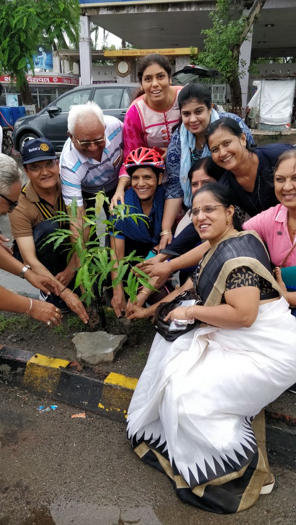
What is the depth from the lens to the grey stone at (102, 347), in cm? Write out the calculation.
Edges: (71, 342), (127, 338)
Physical span across the line of sight ≈ 39.0 cm
Span in pixels = √((127 - 71)² + (342 - 338)²) = 56 px
Focal length ≈ 390 px
Distance = focal length · physical span / span in pixels = 390 · 39.0 / 56 = 271.6 cm
